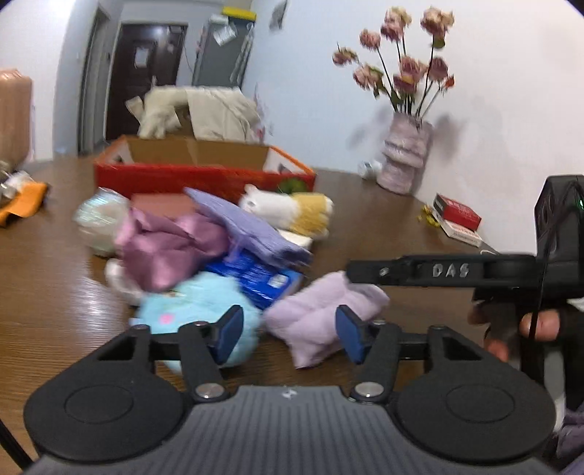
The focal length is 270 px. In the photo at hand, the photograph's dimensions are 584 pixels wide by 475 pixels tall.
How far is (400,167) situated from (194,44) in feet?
14.60

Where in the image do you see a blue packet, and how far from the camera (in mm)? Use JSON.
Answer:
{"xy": [256, 278], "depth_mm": 230}

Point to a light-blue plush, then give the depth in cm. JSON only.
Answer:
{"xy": [193, 311], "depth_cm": 16.6}

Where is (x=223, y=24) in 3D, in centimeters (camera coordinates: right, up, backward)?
(-72.8, 236.0, -215.6)

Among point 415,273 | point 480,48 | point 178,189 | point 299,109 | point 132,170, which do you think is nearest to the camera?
point 415,273

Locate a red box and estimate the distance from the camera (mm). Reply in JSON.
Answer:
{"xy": [456, 216], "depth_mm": 547}

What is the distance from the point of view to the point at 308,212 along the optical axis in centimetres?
32.5

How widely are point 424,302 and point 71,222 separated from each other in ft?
1.51

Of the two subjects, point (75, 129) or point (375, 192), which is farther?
point (75, 129)

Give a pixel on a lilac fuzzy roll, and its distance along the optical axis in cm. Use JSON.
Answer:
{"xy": [321, 318], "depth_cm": 18.1}

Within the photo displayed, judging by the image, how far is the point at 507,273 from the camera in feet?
0.37

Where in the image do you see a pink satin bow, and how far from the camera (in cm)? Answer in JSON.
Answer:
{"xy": [168, 249], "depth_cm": 19.1}

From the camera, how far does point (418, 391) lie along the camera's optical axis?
5.4cm

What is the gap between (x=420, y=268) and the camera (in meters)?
0.14

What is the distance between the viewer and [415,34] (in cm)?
67.8

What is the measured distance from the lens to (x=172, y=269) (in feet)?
0.62

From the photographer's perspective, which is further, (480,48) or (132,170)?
(480,48)

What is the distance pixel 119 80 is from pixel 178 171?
468.6cm

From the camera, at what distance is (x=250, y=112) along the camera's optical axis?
1095 millimetres

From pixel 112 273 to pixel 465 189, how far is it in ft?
2.59

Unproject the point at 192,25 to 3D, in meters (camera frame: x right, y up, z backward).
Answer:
(-1.598, 3.554, -3.161)

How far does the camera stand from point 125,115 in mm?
3561
